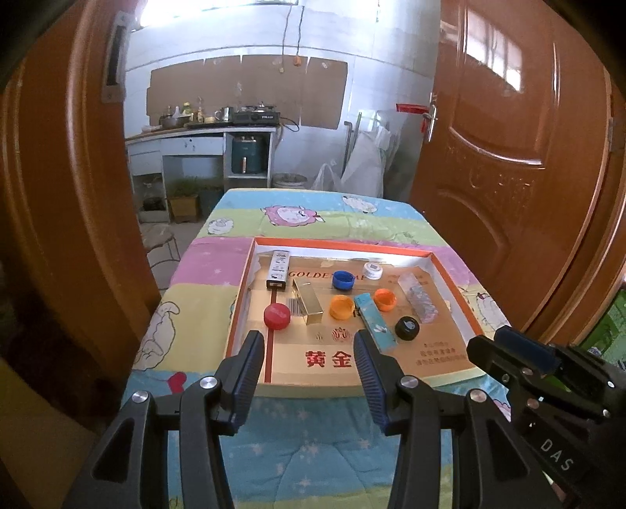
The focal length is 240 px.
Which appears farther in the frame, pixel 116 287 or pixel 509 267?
pixel 509 267

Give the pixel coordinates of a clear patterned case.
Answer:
(421,298)

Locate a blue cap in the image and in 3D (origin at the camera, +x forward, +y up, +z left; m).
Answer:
(343,280), at (0.331, -0.009, -0.045)

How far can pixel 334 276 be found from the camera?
321mm

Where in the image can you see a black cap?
[407, 328]

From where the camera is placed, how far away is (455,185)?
74.9 centimetres

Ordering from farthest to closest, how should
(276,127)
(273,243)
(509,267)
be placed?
(276,127) → (509,267) → (273,243)

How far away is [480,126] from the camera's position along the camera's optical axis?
0.551 m

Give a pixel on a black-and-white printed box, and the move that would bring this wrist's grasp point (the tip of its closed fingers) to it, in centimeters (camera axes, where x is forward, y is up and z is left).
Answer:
(279, 269), offset (19.0, 4.0, 4.3)

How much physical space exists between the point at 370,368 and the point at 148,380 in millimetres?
219

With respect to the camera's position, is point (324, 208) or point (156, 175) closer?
point (324, 208)

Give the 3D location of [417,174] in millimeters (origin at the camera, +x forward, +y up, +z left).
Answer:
(1000, 475, -510)

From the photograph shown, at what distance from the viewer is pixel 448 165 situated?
0.775m

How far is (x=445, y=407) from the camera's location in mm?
65

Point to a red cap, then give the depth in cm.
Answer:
(277, 315), 25.7 cm

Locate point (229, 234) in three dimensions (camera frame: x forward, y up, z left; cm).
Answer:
(41.3, 7.1, 14.7)

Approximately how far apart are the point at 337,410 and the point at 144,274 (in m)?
0.259

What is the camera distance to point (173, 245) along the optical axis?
4.626 ft

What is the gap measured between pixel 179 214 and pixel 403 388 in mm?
2006

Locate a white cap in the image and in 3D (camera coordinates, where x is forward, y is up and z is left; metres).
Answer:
(373,270), at (0.347, 0.004, -0.091)

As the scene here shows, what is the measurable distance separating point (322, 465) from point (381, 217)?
528 mm

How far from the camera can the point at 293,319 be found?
27.2 centimetres

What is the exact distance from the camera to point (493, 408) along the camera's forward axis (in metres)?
0.054
